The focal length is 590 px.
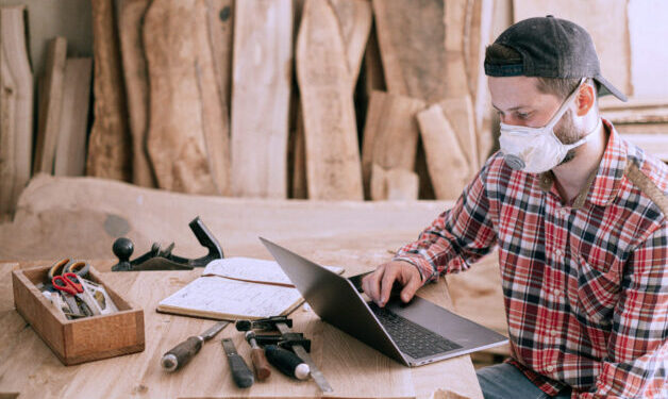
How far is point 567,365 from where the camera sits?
1.67m

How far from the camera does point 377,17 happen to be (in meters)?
3.29

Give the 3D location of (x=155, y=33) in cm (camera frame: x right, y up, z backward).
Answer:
(-96, 90, -321)

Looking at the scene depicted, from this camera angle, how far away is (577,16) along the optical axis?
3.21m

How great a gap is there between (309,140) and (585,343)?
6.50ft

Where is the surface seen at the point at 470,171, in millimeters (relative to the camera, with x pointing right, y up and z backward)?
(769, 156, -3336)

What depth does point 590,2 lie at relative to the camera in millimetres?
3195

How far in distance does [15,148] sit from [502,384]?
2943 mm

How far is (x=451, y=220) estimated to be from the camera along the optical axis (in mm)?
1971

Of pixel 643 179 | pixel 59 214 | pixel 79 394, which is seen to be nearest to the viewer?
pixel 79 394

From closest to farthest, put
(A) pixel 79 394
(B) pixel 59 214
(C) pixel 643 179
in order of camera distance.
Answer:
(A) pixel 79 394
(C) pixel 643 179
(B) pixel 59 214

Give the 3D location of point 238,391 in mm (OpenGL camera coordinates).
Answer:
(-182, -367, -1136)

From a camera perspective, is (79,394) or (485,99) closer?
(79,394)

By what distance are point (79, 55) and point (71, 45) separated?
7 centimetres

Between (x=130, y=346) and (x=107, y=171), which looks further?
(x=107, y=171)

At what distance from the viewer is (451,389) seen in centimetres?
117

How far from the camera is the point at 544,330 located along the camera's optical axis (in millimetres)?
1734

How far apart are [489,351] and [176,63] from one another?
234 centimetres

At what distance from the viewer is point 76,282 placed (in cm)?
144

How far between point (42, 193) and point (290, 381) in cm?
243

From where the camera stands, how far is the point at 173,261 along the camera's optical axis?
197cm

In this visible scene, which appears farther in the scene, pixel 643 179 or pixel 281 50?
pixel 281 50

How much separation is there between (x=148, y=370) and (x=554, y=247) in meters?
1.13
